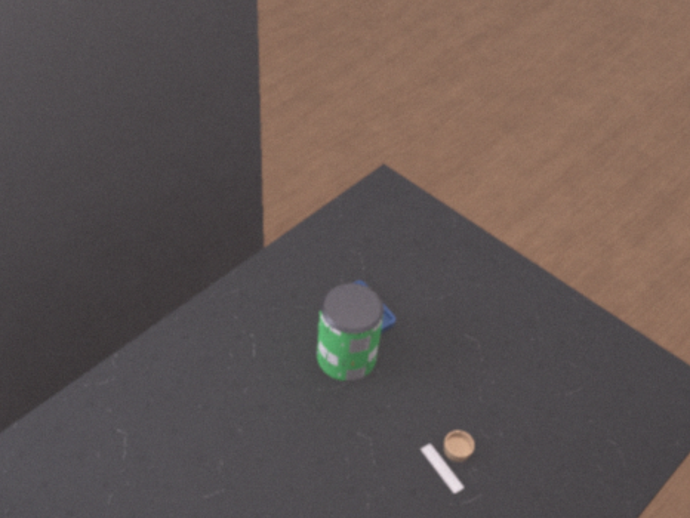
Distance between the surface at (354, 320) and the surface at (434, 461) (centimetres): 18.8
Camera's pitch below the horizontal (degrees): 49
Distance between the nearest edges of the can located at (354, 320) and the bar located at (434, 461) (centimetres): 11.6
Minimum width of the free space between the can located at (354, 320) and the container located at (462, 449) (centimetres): 12.5
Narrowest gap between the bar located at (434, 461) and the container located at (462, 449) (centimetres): 0.9
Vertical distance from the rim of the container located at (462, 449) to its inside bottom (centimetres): 1.1
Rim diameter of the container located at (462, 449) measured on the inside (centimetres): 3.0
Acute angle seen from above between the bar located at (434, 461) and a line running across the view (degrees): 57
